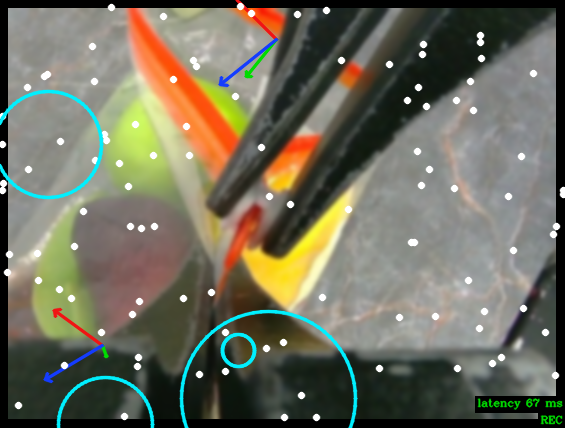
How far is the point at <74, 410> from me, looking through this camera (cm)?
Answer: The point at <74, 410> is at a depth of 3.2cm.
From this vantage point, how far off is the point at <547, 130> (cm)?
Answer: The point at <547, 130> lies at roughly 47.6cm from the camera.
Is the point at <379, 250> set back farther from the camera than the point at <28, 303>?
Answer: Yes.
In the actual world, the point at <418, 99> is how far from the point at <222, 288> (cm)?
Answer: Going straight from the point at <418, 99> to the point at <222, 288> covers 5.4cm.
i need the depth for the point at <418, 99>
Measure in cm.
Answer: The camera sees the point at <418, 99> at a depth of 8.0cm.
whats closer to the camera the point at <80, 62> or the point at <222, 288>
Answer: Of the point at <80, 62> and the point at <222, 288>, the one in front from the camera's view is the point at <222, 288>.
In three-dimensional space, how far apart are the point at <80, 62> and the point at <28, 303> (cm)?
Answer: A straight line from the point at <80, 62> to the point at <28, 303> would be 21.6cm long.
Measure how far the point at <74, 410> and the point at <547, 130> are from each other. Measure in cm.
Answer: Measured point to point, the point at <74, 410> and the point at <547, 130> are 51.7cm apart.
